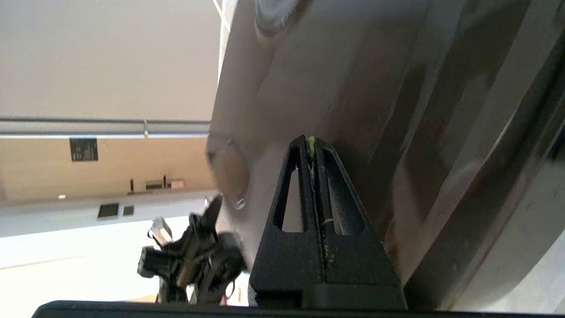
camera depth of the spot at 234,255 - 0.584 meters
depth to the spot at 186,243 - 0.565 meters
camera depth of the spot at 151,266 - 0.544 meters
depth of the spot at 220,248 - 0.585 meters
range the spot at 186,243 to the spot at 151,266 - 0.076 meters
